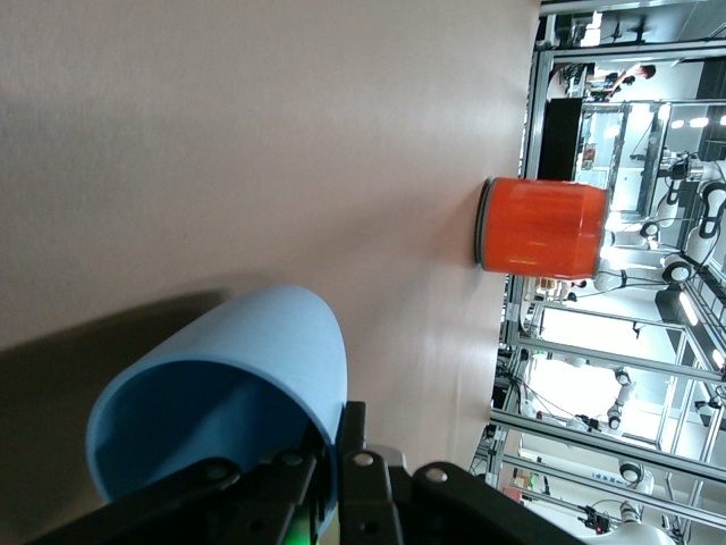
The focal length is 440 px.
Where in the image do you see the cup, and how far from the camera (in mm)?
(227,399), 198 mm

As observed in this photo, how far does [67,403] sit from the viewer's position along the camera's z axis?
15.6 centimetres

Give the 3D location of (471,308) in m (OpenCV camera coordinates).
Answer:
(0.206, 0.061, 0.864)

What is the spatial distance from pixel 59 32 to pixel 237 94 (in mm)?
83

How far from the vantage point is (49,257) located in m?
0.142

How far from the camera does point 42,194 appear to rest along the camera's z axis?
0.137 m

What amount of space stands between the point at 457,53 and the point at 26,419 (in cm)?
55.4

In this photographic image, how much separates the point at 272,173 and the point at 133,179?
0.292 ft

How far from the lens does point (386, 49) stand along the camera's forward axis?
0.357 meters

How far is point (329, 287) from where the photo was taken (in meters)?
0.325

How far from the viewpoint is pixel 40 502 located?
152mm

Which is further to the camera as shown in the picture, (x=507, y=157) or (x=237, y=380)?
(x=507, y=157)

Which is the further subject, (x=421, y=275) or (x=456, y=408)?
(x=456, y=408)

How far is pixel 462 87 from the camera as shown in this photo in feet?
1.879

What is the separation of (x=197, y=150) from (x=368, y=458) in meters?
0.149

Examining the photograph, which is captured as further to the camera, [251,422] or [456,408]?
[456,408]

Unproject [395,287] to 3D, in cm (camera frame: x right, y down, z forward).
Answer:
(2.9, 1.1, 45.0)

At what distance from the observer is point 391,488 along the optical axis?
4.44 inches
